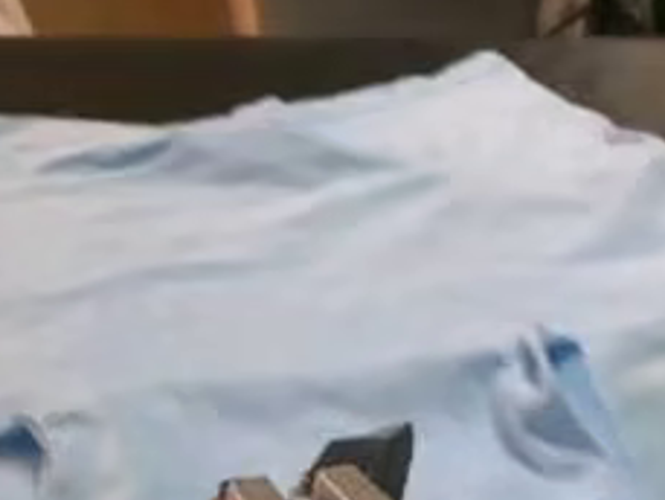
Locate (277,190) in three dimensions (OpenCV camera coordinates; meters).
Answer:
(-0.023, -0.028, 0.461)

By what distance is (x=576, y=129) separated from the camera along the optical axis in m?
0.474

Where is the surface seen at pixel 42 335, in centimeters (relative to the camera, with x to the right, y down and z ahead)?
(-10.4, 3.1, 38.9)

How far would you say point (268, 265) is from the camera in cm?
40.9

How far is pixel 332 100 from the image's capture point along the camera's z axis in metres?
0.537

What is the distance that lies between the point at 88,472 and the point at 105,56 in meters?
0.380

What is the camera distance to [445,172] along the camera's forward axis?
0.457m

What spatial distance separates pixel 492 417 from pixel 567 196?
0.149 metres

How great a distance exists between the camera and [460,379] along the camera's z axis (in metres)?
0.324

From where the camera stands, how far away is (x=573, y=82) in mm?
527

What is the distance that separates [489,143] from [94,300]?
19.7 cm

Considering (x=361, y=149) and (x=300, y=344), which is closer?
(x=300, y=344)

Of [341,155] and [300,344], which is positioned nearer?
[300,344]

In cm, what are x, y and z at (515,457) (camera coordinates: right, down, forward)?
(5.7, 6.5, 29.4)

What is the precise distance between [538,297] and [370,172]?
0.129 m

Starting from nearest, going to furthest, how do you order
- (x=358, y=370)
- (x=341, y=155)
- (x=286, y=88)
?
(x=358, y=370), (x=341, y=155), (x=286, y=88)

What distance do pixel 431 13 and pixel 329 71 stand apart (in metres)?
2.607

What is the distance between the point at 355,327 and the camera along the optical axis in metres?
0.367

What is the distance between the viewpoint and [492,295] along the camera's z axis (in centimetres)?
36.9

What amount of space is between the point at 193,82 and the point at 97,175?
0.113m

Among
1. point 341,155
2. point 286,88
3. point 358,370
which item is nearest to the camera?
point 358,370

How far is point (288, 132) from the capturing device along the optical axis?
49.6cm

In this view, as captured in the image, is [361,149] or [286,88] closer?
[361,149]
